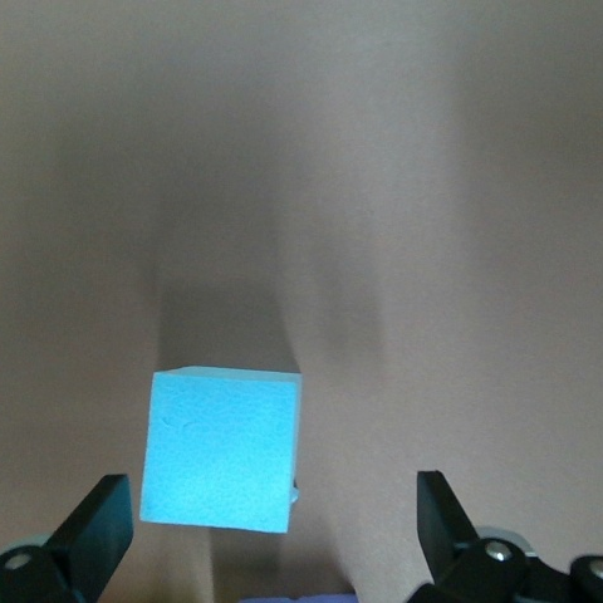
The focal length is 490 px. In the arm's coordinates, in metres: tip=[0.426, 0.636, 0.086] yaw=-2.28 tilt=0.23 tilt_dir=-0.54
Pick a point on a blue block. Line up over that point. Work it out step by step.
Blue block: pixel (221, 423)
Where the gripper would land: (282, 462)
Gap right in the image: about -0.024 m
Gap up in the image: about 0.015 m
Image right, in the arm's axes = (cos(yaw), sin(yaw)) = (cos(-2.28), sin(-2.28)) = (-0.651, -0.759)
Image up, in the arm's axes = (-sin(yaw), cos(yaw)) = (0.759, -0.651)
Move = gap right * image right + gap up * image up = -0.024 * (-0.651, -0.759) + 0.015 * (0.759, -0.651) = (0.027, 0.008) m
Target = tip + move = (0.426, 0.636) + (0.027, 0.008) = (0.453, 0.644) m
Distance to move = sqrt(0.027^2 + 0.008^2) = 0.028 m
Lined up before moving (within 0.02 m)? 0.028 >= 0.02, so no
